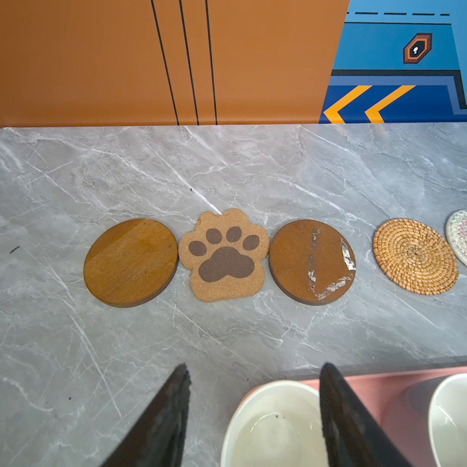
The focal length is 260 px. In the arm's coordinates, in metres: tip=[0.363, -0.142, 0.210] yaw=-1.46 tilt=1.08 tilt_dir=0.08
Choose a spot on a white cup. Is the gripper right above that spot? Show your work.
White cup: at (273, 433)
Going straight down, the gripper lands at: (243, 402)
Error right in the image ≈ 0.032 m
Error up in the image ≈ -0.016 m
Image right, in the arm's axes = (cos(yaw), sin(yaw)) = (cos(-1.46), sin(-1.46)) = (0.111, -0.994)
Image up, in the arm's axes = (-sin(yaw), cos(yaw)) = (0.994, 0.111)
Move = error right · image right + error up · image up = 0.032 · (0.111, -0.994) + (-0.016) · (0.994, 0.111) = (-0.012, -0.034) m
Goal = tip + move = (0.363, -0.142) + (-0.012, -0.034) = (0.351, -0.176) m
Distance to move = √((-0.012)² + (-0.034)²) = 0.036 m
Lined up (within 0.02 m)? 0.036 ≥ 0.02, so no
